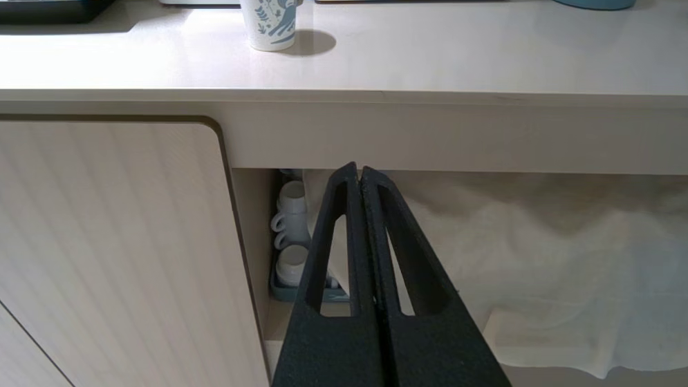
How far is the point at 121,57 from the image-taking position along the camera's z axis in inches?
19.22

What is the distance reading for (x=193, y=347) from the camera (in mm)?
754

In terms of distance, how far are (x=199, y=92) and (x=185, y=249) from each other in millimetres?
236

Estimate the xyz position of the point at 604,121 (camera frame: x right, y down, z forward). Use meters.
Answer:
(0.264, -0.074, 0.468)

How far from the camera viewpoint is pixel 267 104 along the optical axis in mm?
453

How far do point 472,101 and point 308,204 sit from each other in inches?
15.64

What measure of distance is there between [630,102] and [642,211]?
13.87 inches

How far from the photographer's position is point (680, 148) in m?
0.49

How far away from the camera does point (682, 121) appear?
46.9 centimetres

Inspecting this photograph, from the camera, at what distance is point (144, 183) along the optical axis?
50.6cm

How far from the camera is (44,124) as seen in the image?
45.5 cm

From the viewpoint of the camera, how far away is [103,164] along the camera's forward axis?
48.8 centimetres

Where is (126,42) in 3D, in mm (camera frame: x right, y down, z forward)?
(-258, -180, 519)

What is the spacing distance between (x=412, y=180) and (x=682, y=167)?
0.37 m

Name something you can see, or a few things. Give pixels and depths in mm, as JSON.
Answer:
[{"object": "white cloth", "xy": [569, 270], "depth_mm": 745}]

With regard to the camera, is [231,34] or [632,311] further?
[632,311]

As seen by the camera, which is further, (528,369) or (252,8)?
(528,369)

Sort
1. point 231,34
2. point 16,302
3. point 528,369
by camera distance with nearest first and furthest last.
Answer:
point 231,34 → point 16,302 → point 528,369
